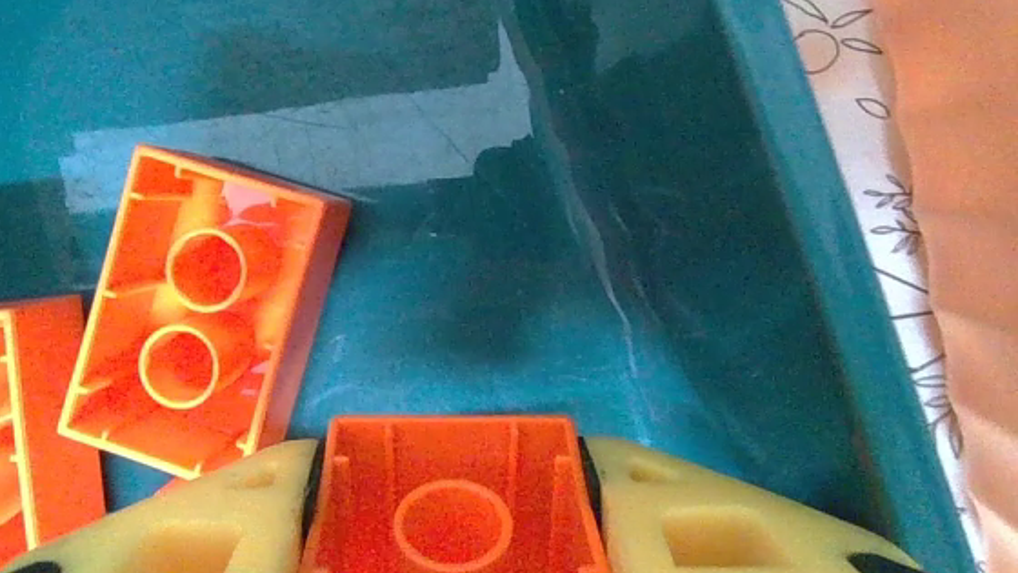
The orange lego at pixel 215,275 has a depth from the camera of 11.8 centimeters.
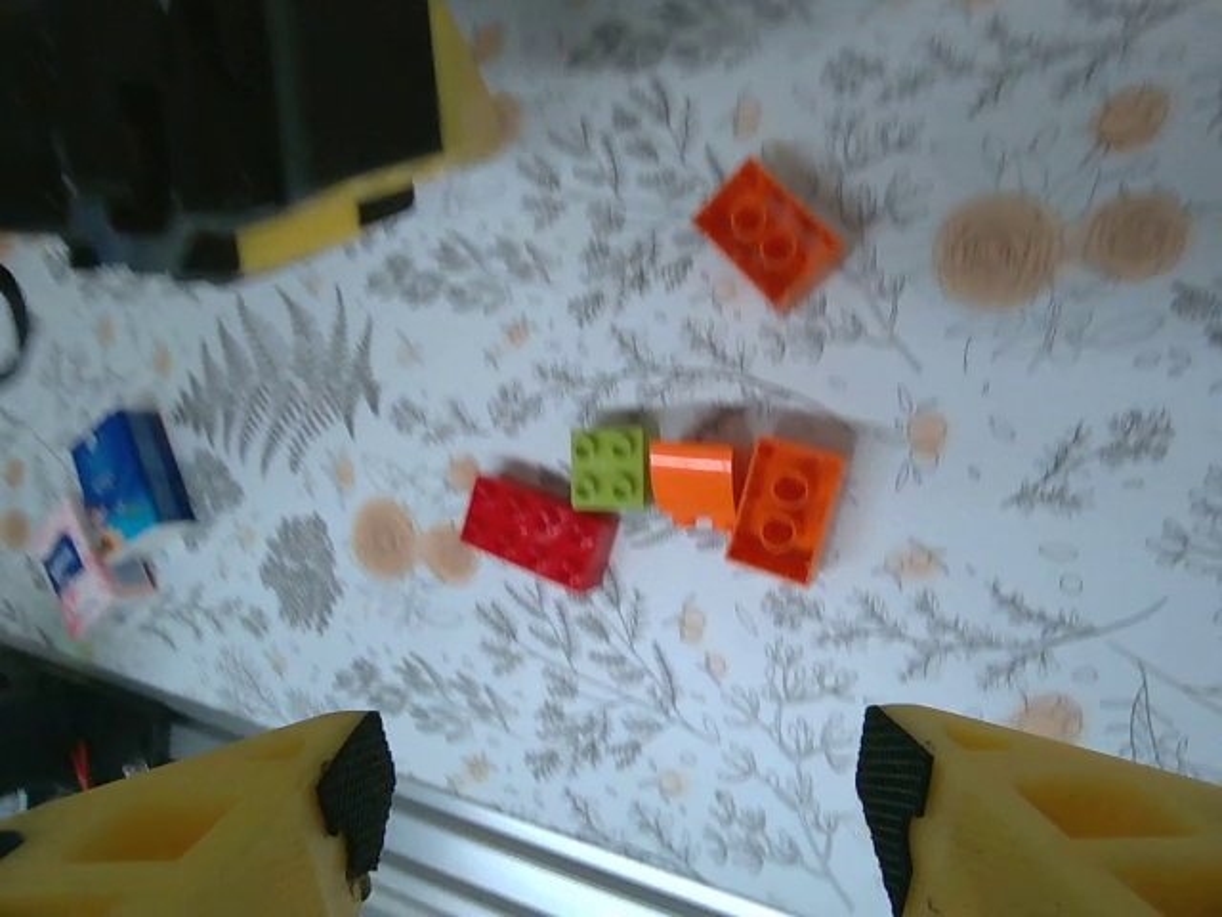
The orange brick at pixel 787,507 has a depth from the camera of 26.5 centimeters.
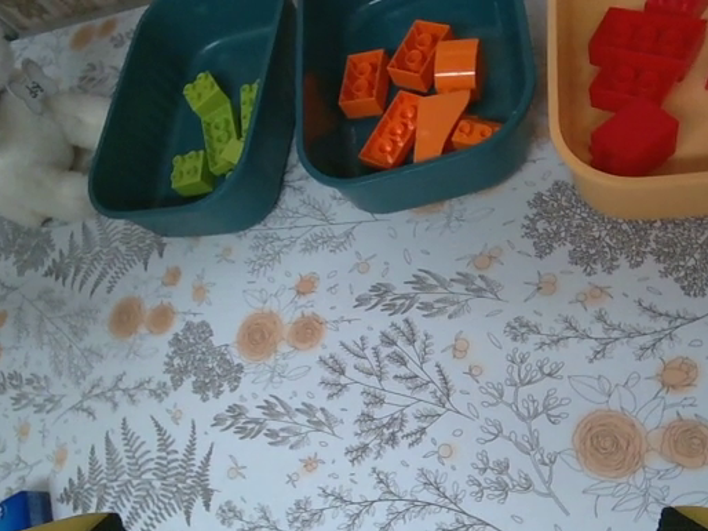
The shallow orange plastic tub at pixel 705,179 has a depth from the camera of 26.8 centimeters.
